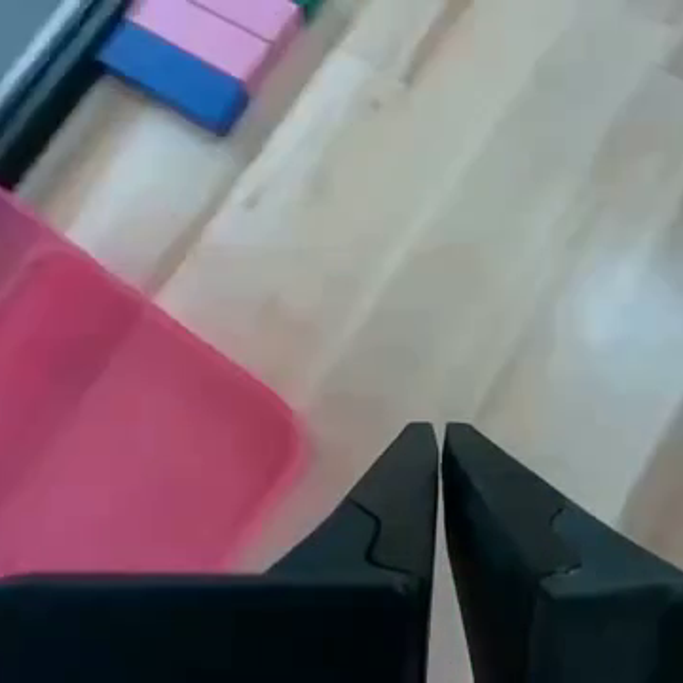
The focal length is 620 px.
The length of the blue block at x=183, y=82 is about 7.5 centimeters.
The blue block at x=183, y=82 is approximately 2.6 centimeters in width.
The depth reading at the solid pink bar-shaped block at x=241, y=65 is 28.7 centimeters.
